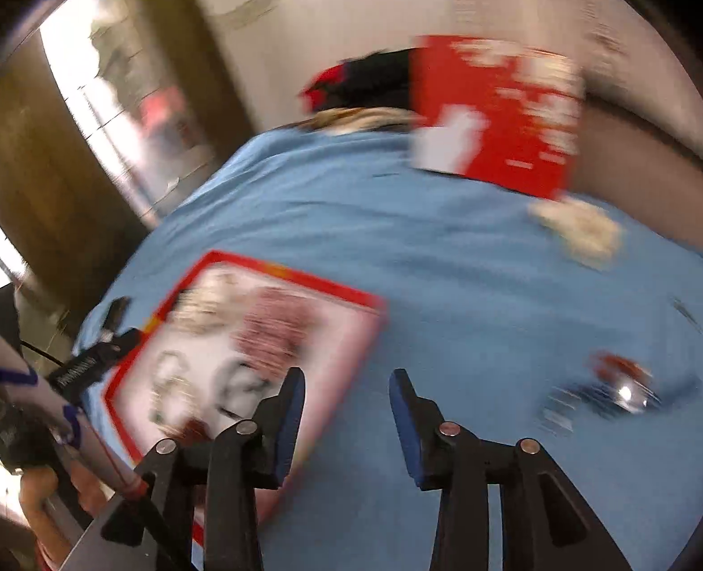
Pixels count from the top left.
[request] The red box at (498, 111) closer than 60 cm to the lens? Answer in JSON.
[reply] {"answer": true}
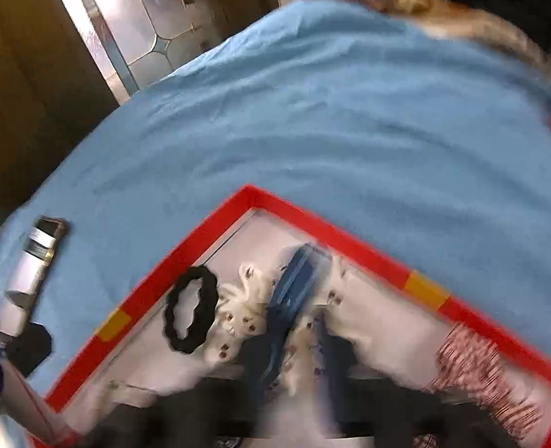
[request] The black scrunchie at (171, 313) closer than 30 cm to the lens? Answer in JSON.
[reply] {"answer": true}
